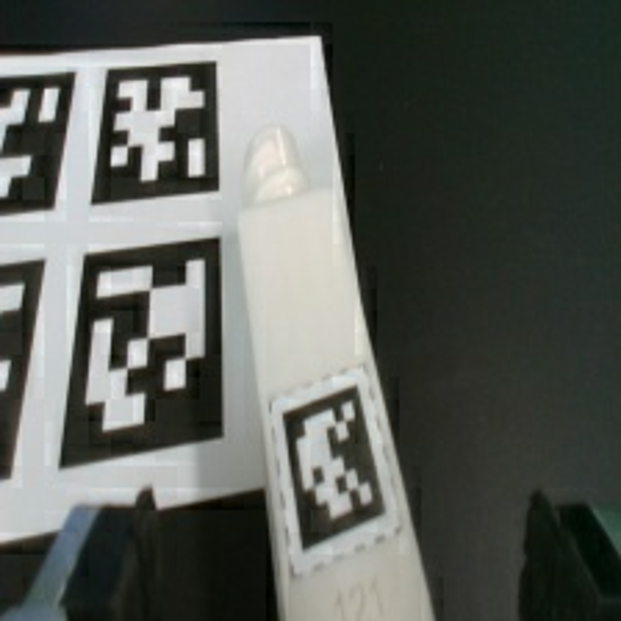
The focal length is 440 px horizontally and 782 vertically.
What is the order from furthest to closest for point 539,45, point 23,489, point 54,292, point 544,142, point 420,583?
1. point 539,45
2. point 544,142
3. point 54,292
4. point 23,489
5. point 420,583

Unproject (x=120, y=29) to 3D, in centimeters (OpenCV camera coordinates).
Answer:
(-9.1, -7.3, 20.6)

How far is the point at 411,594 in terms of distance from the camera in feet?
0.301

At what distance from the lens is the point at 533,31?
22.5 cm

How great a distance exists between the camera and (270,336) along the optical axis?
0.114 m

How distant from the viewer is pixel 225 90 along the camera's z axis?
0.640 ft

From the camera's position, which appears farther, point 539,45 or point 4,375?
point 539,45

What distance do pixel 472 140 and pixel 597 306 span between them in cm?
6.2

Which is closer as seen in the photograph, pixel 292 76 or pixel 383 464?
pixel 383 464

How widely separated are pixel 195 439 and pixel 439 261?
0.095 meters

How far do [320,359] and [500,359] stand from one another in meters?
0.074

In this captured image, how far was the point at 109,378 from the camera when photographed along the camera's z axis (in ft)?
0.461

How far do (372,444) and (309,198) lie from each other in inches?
1.92

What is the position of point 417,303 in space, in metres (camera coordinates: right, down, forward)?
(0.037, 0.000, 0.158)

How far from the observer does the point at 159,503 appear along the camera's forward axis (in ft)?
0.416

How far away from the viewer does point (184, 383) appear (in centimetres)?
14.1

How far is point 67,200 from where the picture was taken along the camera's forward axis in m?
0.166

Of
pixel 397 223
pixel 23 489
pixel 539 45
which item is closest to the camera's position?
pixel 23 489

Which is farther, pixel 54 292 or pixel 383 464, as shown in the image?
pixel 54 292

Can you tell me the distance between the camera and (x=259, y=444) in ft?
0.442

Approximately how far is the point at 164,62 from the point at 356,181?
0.307 ft

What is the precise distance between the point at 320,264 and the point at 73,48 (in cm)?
14.7

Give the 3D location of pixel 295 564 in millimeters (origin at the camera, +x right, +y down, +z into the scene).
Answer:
(-4, 31, 93)
